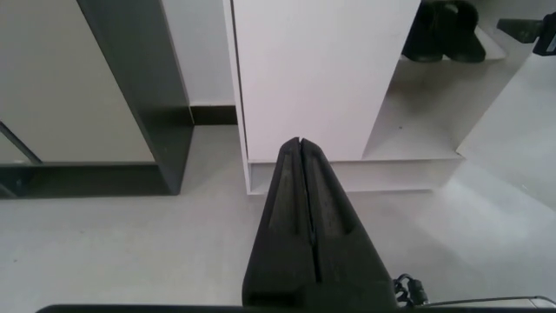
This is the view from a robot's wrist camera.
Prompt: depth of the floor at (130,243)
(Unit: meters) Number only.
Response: 0.483

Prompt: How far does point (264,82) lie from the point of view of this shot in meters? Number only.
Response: 0.340

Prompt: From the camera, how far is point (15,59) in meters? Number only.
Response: 0.313

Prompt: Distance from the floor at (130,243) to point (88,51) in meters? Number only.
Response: 0.318

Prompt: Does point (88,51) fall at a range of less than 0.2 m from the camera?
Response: no

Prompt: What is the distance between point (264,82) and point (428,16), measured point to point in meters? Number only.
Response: 0.261

